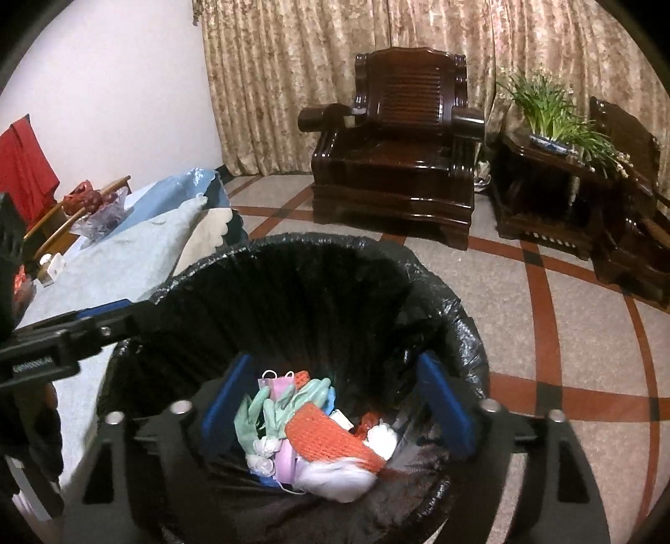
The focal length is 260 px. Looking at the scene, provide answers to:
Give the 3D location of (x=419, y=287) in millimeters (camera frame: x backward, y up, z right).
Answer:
(-211, -2, 71)

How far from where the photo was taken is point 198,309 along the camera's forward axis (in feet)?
0.917

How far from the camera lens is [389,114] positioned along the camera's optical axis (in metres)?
1.296

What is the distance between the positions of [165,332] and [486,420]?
0.300m

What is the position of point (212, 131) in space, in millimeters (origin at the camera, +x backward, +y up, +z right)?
(-2024, 1538, -1227)

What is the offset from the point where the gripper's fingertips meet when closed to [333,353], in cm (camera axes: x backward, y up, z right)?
(-20.6, -5.4, -0.4)

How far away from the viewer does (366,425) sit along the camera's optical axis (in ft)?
1.030

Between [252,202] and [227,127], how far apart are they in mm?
1093

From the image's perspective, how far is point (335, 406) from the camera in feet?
1.153

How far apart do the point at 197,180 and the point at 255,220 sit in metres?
0.632

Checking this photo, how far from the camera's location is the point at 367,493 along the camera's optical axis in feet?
0.713

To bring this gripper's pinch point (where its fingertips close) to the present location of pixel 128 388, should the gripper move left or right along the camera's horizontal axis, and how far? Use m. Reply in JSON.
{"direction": "left", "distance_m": 0.205}

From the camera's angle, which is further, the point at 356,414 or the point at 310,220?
the point at 310,220

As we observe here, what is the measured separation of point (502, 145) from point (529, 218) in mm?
438

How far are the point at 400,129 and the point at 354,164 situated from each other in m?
0.565

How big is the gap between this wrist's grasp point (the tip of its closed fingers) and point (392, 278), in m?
0.122

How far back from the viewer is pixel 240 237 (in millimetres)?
549

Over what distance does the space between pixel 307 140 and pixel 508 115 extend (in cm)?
155.9

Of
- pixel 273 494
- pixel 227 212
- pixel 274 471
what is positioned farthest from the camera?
pixel 227 212

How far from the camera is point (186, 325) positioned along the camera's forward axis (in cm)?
26.8

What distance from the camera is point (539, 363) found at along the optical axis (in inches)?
23.98

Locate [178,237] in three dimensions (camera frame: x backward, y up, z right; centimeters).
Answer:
(-36.3, 7.8, -25.9)

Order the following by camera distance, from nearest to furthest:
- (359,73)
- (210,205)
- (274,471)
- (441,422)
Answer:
(441,422)
(274,471)
(210,205)
(359,73)

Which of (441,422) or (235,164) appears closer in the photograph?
(441,422)

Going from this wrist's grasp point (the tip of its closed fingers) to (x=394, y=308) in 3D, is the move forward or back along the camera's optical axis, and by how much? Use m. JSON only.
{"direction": "forward", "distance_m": 0.103}

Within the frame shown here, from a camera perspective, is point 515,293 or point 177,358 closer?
point 177,358

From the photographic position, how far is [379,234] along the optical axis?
48.10 inches
